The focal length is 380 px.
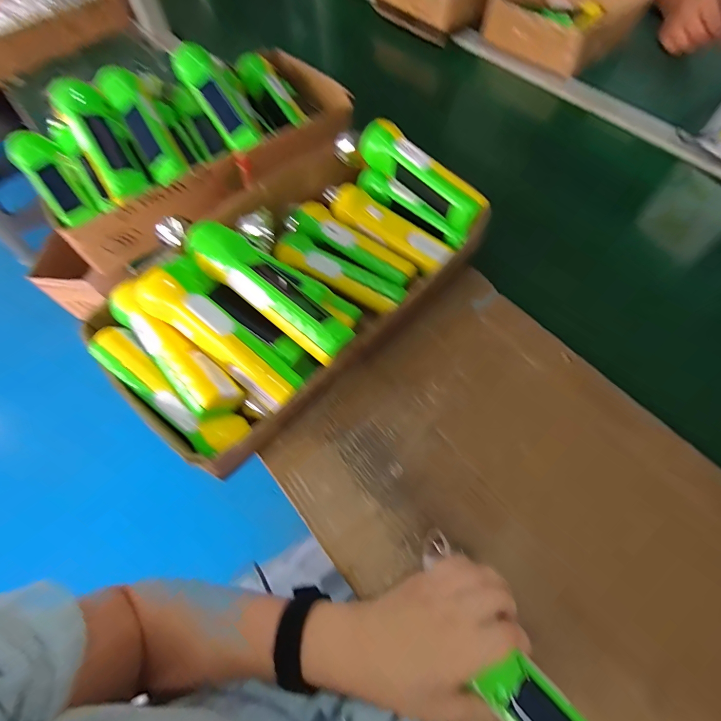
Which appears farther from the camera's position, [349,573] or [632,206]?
[632,206]

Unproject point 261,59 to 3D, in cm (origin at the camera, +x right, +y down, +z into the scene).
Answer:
(-14.8, -45.1, 57.2)

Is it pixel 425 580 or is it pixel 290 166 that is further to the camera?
pixel 290 166

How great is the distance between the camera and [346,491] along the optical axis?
0.38 m

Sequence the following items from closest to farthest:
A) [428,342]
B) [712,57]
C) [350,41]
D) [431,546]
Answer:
[431,546], [428,342], [712,57], [350,41]

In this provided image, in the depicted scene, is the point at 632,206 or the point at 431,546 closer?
the point at 431,546

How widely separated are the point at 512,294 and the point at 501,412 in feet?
2.42

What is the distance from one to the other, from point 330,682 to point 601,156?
40.76 inches

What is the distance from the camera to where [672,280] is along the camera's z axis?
26.83 inches

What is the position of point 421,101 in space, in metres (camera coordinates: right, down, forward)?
(0.158, -0.674, 0.992)

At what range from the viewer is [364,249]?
44.9cm

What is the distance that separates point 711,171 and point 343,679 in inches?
31.41

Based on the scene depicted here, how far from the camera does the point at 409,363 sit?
427 mm

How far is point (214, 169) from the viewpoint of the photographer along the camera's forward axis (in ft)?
1.57

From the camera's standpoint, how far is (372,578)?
34.4cm

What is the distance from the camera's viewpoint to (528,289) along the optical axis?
1024mm

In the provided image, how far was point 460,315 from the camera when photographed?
45.3 centimetres

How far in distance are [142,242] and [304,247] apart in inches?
9.11

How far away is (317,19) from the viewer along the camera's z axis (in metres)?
1.11

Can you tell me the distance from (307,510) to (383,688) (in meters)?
0.15

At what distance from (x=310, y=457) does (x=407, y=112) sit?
1016 millimetres

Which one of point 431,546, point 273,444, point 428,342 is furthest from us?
point 428,342

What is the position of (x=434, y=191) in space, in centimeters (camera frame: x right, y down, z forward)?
(8.5, -19.3, 43.6)
